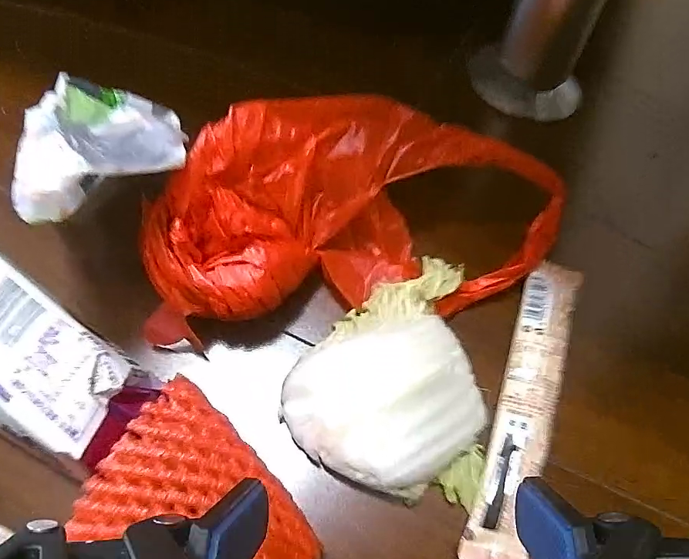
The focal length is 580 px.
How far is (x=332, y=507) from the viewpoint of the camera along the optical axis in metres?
0.22

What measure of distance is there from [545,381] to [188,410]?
156mm

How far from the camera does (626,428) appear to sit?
252 millimetres

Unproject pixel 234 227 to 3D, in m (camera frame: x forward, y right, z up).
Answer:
(0.237, -0.045, 0.022)

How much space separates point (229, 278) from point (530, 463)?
147mm

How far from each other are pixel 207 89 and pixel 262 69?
0.119ft

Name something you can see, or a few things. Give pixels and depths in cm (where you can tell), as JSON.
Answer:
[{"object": "crumpled white wrapper", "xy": [89, 145]}, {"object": "crumpled red plastic bag", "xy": [275, 207], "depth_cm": 24.4}, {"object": "metal post", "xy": [553, 15]}, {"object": "long narrow snack wrapper", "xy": [526, 408], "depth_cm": 24.3}, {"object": "dark brown wooden floor", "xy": [668, 377], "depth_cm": 26.7}]

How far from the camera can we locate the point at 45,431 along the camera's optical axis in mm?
186

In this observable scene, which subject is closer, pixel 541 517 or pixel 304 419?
pixel 541 517

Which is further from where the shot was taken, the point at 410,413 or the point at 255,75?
the point at 255,75

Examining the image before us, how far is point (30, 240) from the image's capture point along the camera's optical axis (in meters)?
0.28

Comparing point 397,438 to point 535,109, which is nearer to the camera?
point 397,438

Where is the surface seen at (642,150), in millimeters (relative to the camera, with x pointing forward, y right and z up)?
(341, 190, 90)

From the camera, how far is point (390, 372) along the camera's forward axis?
0.23 m

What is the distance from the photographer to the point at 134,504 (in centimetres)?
16.4

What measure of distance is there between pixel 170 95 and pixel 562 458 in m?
0.29

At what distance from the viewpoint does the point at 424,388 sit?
0.23 m

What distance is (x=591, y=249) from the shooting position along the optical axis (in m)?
0.30
